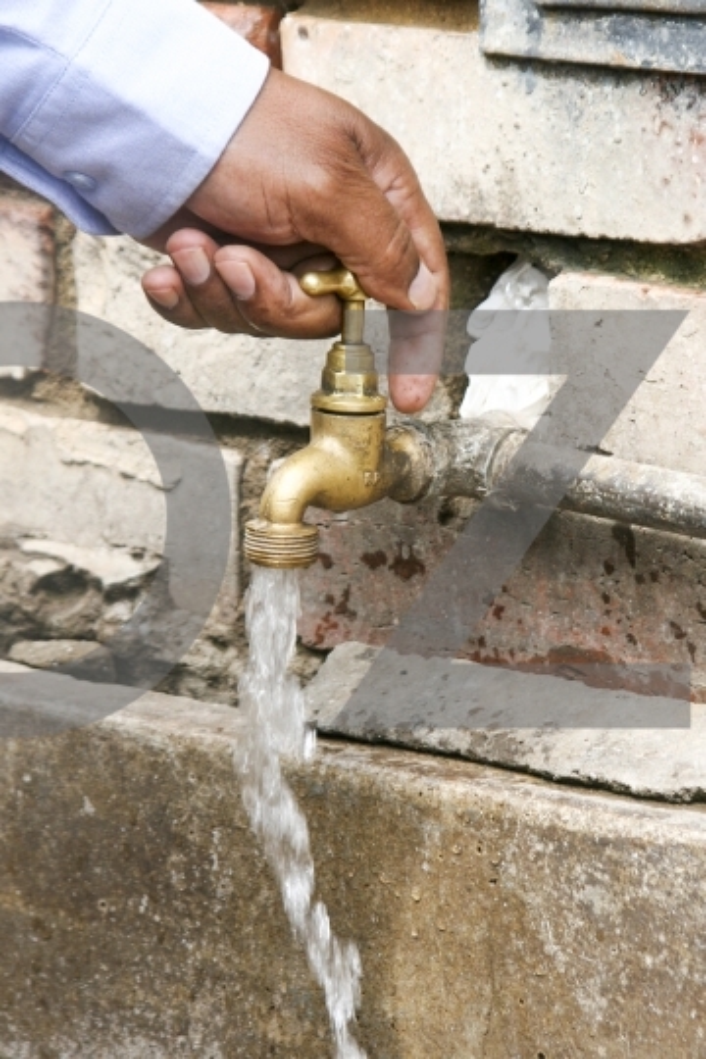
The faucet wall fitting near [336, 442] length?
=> It comes to about 0.103 m.
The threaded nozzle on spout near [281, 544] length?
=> It comes to about 0.026 m.
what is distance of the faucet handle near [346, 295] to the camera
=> 0.936 m from the camera.
